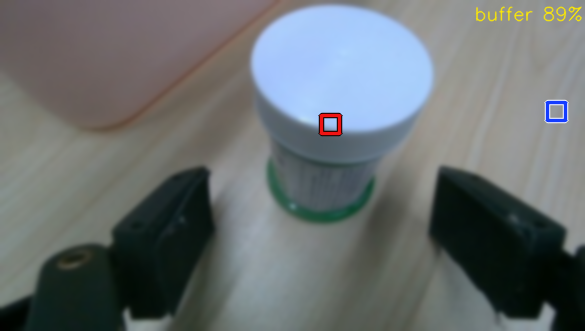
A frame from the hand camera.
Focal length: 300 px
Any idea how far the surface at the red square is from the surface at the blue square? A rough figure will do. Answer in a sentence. My estimate is 13 cm.
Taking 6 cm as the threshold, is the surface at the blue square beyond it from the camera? Yes.
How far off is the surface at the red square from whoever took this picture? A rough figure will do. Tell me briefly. Roughly 6 cm.
